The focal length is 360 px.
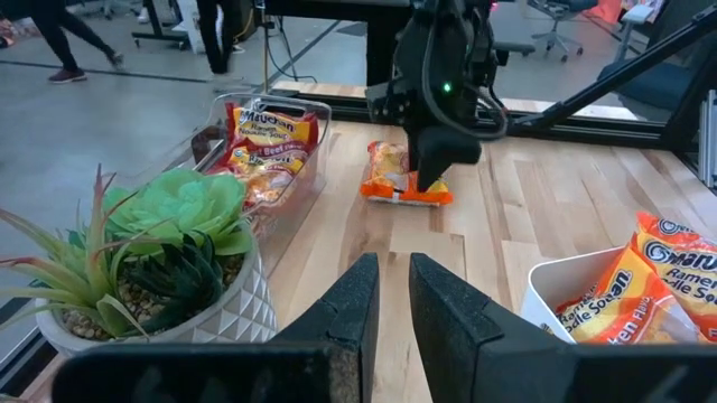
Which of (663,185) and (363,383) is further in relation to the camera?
(663,185)

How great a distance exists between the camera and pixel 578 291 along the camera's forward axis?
316 millimetres

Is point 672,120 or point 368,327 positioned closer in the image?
point 368,327

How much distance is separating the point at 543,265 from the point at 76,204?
89.17 inches

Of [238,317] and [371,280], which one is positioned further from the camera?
[238,317]

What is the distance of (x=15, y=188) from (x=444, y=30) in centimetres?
256.2

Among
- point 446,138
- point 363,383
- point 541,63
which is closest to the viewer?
point 363,383

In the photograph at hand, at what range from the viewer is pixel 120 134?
2.457 m

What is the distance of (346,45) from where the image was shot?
4.019 metres

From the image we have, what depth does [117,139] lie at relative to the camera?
7.877ft

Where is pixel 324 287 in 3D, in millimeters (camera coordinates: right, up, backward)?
(-39, -85, -378)

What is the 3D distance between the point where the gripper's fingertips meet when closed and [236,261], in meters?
0.156

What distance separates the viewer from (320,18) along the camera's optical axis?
0.985 meters

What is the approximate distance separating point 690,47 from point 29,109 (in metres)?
3.771

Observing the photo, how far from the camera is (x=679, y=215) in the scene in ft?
1.564

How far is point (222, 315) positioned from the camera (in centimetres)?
21.4

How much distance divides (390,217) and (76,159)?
8.233 feet

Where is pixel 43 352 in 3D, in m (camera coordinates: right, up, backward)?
(-0.272, -0.126, -0.307)

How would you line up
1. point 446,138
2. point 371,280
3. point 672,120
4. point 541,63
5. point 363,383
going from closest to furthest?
point 363,383 < point 371,280 < point 446,138 < point 672,120 < point 541,63

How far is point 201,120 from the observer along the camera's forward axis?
2649 mm

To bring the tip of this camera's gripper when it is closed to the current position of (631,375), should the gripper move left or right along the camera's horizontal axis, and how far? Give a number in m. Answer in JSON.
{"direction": "right", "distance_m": 0.017}

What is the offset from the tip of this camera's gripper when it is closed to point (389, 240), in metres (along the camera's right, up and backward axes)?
(0.023, -0.023, -0.326)

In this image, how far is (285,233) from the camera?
1.448 ft

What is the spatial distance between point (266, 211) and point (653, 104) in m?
2.039

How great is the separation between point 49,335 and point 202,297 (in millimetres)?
80

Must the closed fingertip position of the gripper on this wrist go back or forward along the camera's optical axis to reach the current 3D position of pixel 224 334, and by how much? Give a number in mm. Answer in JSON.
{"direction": "forward", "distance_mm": 111}

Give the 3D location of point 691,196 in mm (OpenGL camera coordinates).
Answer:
(470, 12, -512)
